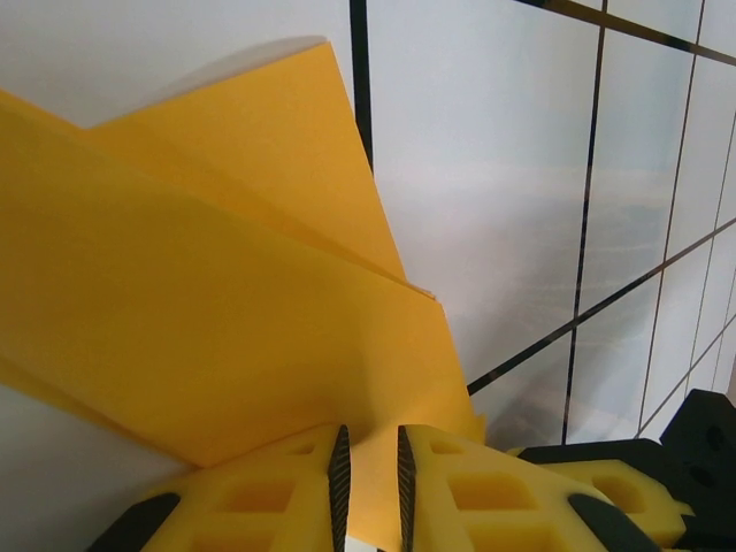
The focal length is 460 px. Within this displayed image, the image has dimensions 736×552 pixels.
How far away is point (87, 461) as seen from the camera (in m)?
0.063

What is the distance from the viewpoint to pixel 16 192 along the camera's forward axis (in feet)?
0.167

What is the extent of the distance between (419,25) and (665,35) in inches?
5.59

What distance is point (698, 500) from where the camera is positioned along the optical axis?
107 millimetres

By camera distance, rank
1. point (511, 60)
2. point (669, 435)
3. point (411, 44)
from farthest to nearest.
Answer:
point (669, 435) > point (511, 60) > point (411, 44)

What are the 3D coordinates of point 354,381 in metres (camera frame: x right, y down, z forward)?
(-0.002, 0.021, 0.091)

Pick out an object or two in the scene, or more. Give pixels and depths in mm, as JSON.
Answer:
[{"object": "paper", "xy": [230, 311], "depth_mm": 70}]

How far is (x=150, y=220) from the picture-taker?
61 mm

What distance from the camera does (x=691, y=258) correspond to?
0.265 m

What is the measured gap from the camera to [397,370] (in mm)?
100

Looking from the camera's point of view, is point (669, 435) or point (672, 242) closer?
point (669, 435)

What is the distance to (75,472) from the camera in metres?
0.062

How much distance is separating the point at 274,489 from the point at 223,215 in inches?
1.67

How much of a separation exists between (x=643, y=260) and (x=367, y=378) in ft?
0.564

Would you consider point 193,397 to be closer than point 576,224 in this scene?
Yes

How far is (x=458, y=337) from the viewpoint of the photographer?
0.387 feet

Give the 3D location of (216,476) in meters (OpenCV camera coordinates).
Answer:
(-0.023, 0.030, 0.069)

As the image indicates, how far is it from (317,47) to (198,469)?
71 mm
